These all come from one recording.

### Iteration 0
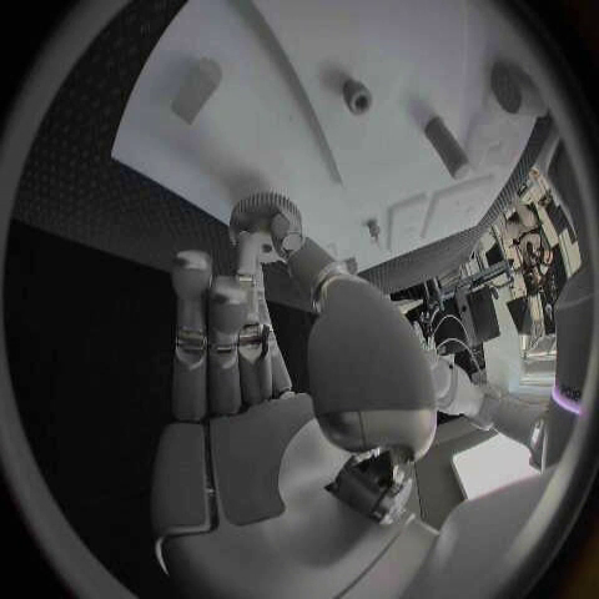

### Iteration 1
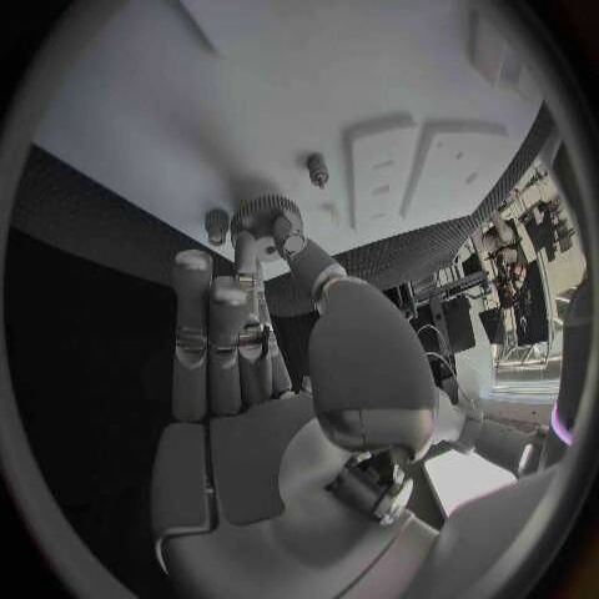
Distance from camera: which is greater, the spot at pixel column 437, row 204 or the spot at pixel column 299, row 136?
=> the spot at pixel column 437, row 204
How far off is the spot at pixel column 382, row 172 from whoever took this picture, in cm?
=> 11.3 cm
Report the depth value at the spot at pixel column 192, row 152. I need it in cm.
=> 8.1 cm
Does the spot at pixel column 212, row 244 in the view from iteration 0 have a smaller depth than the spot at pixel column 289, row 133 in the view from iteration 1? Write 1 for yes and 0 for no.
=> 0
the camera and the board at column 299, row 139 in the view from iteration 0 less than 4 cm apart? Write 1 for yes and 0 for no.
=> 0
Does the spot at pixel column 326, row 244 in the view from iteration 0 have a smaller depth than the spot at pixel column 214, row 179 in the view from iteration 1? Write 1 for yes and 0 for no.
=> 0
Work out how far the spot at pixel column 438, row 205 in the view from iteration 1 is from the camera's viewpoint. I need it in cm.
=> 15.7 cm
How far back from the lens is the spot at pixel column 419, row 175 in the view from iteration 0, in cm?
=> 12.5 cm
